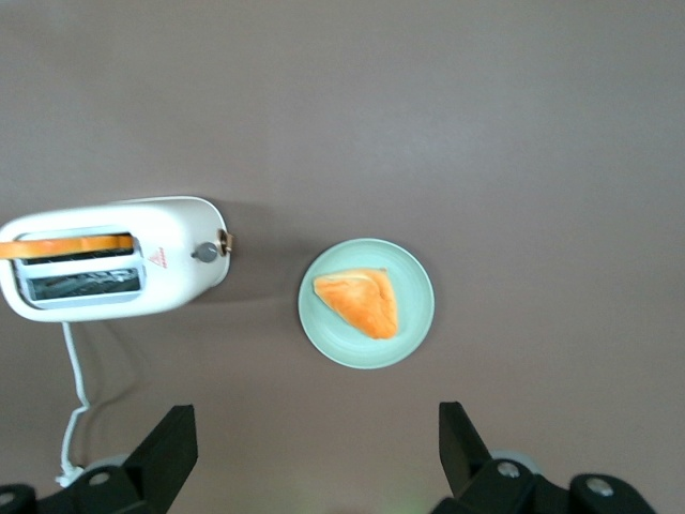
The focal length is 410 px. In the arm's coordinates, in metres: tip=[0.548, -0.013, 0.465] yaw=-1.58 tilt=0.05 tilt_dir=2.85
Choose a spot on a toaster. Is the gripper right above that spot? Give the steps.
Toaster: at (172, 285)
Going straight down, the gripper lands at: (346, 240)
Error right in the image ≈ -0.192 m
Error up in the image ≈ -0.026 m
Image right, in the arm's axes = (cos(yaw), sin(yaw)) = (cos(-1.58), sin(-1.58)) = (-0.009, -1.000)
Image up, in the arm's axes = (-sin(yaw), cos(yaw)) = (1.000, -0.009)
Move = error right * image right + error up * image up = -0.192 * (-0.009, -1.000) + (-0.026) * (1.000, -0.009) = (-0.024, 0.192) m
New position = tip + move = (0.548, -0.013) + (-0.024, 0.192) = (0.524, 0.179) m
Distance to move = sqrt((-0.024)^2 + 0.192^2) = 0.193 m
Lined up (within 0.02 m)? 0.193 >= 0.02, so no
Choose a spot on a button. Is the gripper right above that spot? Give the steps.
Button: at (204, 253)
Going straight down, the gripper lands at: (346, 240)
Error right in the image ≈ -0.159 m
Error up in the image ≈ 0.008 m (as if seen from straight overhead; perspective puts the point's pixel below the landing spot)
Image right, in the arm's axes = (cos(yaw), sin(yaw)) = (cos(-1.58), sin(-1.58)) = (-0.009, -1.000)
Image up, in the arm's axes = (-sin(yaw), cos(yaw)) = (1.000, -0.009)
Move = error right * image right + error up * image up = -0.159 * (-0.009, -1.000) + 0.008 * (1.000, -0.009) = (0.009, 0.159) m
New position = tip + move = (0.548, -0.013) + (0.009, 0.159) = (0.557, 0.146) m
Distance to move = sqrt(0.009^2 + 0.159^2) = 0.159 m
Lined up (within 0.02 m)? 0.159 >= 0.02, so no
